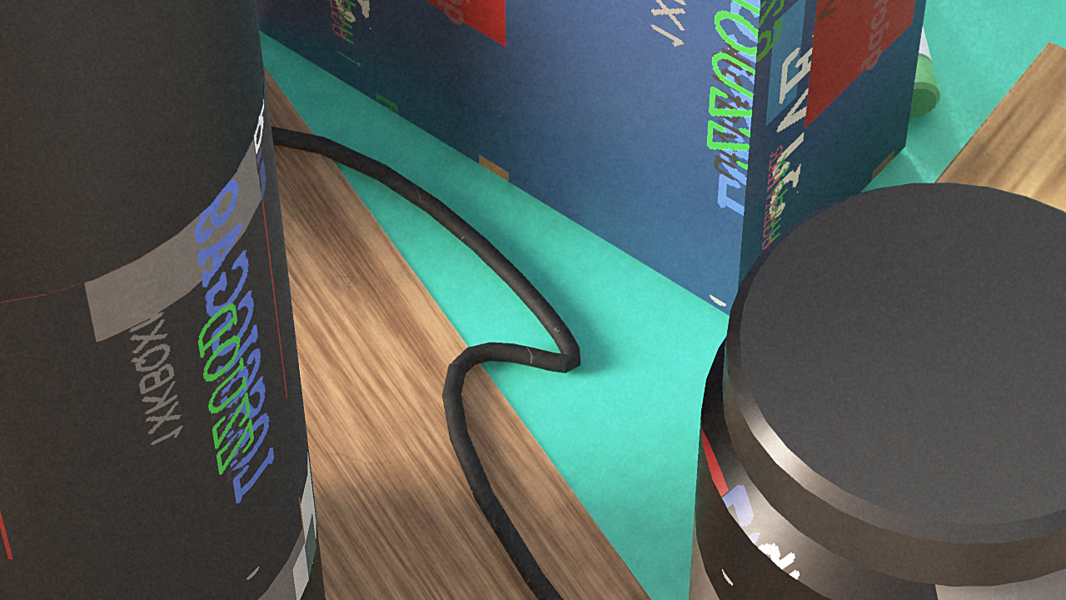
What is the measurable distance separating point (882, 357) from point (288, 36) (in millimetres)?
225

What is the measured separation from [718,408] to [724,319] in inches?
5.06

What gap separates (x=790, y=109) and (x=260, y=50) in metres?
0.161

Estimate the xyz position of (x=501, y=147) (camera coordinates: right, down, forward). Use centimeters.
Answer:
(-0.6, -3.1, 57.5)

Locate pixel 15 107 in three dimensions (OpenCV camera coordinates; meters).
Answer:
(-0.064, -0.024, 0.342)

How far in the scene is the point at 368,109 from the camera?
1.956 feet

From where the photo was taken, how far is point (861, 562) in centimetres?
40.7

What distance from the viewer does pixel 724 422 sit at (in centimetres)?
42.9

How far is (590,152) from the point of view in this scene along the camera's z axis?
0.554m

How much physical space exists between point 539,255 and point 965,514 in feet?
0.614

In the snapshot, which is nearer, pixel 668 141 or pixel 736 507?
pixel 736 507

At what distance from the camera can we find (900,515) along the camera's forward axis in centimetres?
39.7

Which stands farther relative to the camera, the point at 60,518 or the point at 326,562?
the point at 326,562

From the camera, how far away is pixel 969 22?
2.006 feet

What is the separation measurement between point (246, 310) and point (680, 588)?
0.144 meters

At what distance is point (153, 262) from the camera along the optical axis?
1.233ft

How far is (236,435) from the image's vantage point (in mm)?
418

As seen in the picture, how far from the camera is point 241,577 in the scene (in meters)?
0.442

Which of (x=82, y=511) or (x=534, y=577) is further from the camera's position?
(x=534, y=577)

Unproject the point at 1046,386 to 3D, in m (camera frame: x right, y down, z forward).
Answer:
(0.076, 0.013, 0.412)

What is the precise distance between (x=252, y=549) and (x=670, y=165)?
137 millimetres
